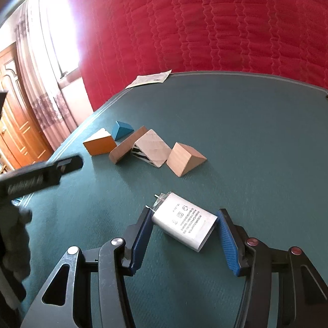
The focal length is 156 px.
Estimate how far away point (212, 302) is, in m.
0.08
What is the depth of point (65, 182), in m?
0.20
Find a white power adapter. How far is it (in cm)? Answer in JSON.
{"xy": [183, 222], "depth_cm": 10.6}
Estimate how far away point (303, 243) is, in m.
0.09
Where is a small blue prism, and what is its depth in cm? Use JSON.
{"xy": [121, 129], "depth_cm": 23.2}
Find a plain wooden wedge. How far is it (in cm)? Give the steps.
Location: (185, 159)
Edges: (170, 151), (194, 168)
Size in pixels = sqrt((194 - 170)^2 + (168 - 151)^2) = 29 px
Actual size ≈ 3.2 cm
Distance from the camera = focal length * actual size / size in pixels = 156 * 3.2 / 29 = 17.2 cm
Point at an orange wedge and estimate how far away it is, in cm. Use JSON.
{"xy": [99, 144], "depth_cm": 20.5}
